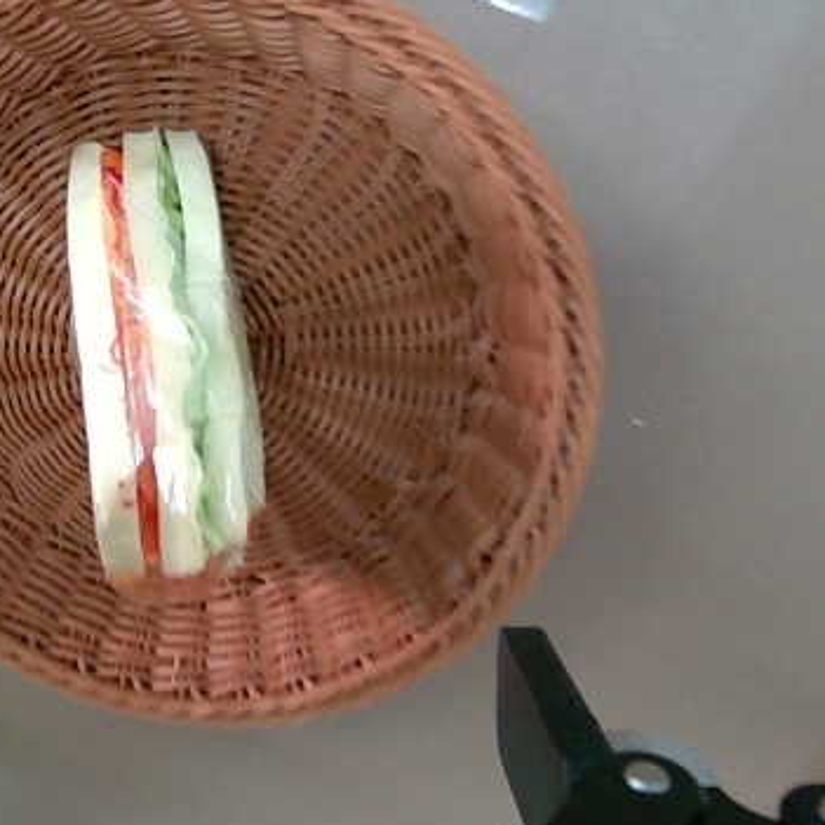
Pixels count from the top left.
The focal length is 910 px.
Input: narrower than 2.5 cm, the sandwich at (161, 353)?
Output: No
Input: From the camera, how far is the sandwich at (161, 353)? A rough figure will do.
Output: 28 cm, roughly.
